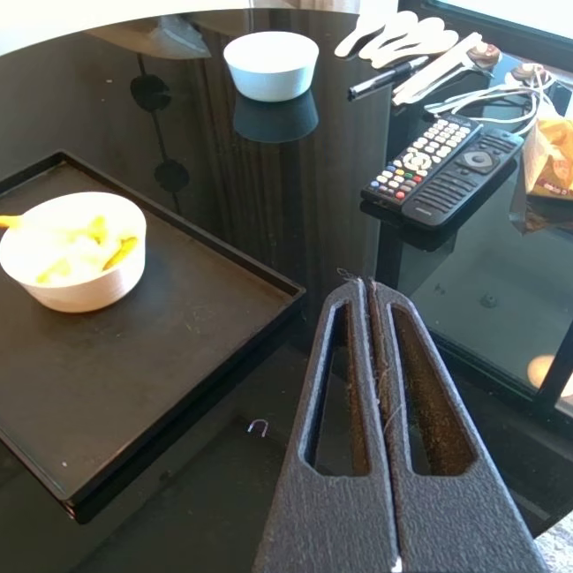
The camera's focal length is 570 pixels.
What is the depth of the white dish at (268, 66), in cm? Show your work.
Physical size ≈ 10.9 cm
Edges: (228, 66), (314, 66)
Size in pixels = 314 - 228 = 86 px
Distance = focal length * physical size / size in pixels = 570 * 10.9 / 86 = 72.2 cm
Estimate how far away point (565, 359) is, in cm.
45.9
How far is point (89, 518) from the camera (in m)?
0.369
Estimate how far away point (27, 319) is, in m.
0.479
